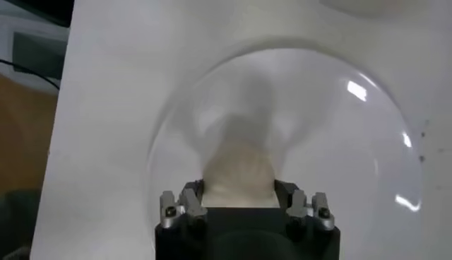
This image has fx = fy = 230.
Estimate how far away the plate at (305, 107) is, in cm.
27.0
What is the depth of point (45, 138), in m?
0.900
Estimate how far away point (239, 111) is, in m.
0.268
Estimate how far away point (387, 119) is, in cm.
27.1
